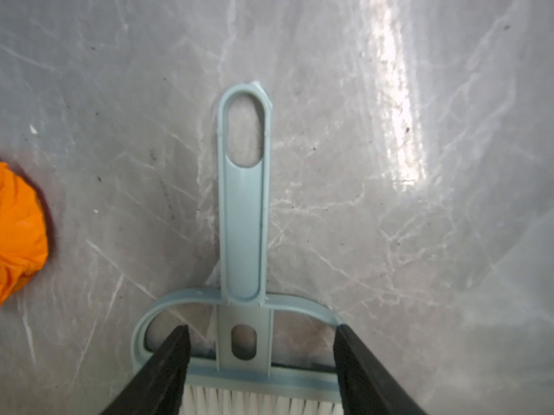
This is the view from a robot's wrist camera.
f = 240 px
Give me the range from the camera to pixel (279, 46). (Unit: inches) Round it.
The camera is 3 inches from pixel (279, 46).
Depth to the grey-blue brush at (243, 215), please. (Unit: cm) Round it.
Looks like 9 centimeters.
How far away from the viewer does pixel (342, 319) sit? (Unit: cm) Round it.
It's roughly 11 centimeters from the lens.
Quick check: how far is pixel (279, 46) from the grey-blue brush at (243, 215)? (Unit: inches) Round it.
Best guess: 2 inches.
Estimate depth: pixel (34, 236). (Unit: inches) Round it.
The depth is 4 inches.
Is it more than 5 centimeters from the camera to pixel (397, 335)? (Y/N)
Y.
